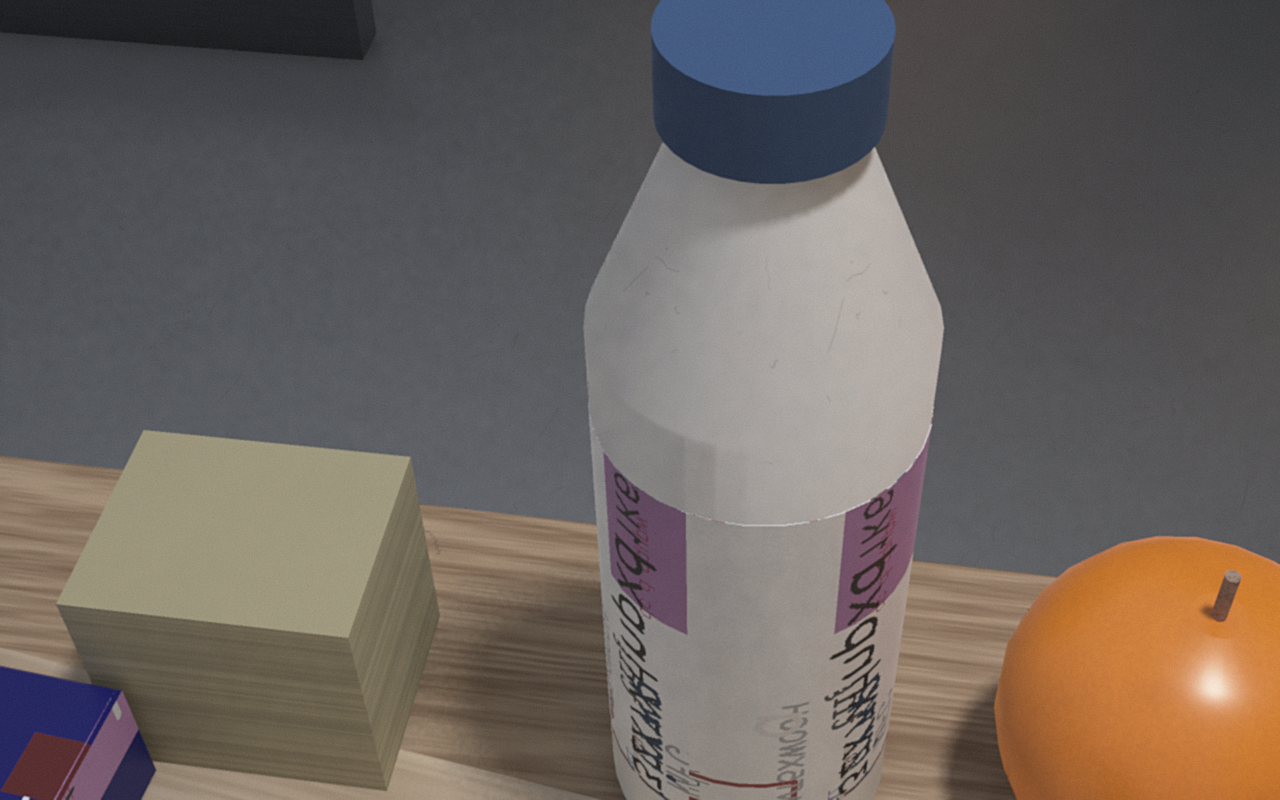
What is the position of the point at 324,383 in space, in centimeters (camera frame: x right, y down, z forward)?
(-28.9, -1.5, 152.0)

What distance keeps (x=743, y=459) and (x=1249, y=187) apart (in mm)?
1596

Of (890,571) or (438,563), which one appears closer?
(890,571)

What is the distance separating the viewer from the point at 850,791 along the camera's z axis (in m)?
0.293

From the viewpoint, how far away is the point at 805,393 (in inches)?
8.58

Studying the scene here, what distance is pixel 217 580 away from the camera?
0.288 m

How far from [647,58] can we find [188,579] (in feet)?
5.383

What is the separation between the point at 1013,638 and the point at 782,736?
0.158 feet

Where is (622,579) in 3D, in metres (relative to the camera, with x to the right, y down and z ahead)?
(-0.003, 0.028, 0.259)

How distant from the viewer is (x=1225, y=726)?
25.6 cm

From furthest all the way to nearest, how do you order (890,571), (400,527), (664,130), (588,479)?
(588,479) → (400,527) → (890,571) → (664,130)

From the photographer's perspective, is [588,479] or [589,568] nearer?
[589,568]

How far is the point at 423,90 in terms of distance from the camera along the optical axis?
72.50 inches

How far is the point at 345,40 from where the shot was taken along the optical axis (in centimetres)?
186.6

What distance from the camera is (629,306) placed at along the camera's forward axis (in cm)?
22.4

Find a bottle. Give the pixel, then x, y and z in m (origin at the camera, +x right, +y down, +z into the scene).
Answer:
[760, 411], at (0.016, 0.002, 0.219)

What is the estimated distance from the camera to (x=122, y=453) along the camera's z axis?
146.5 centimetres

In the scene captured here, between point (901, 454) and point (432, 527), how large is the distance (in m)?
0.153
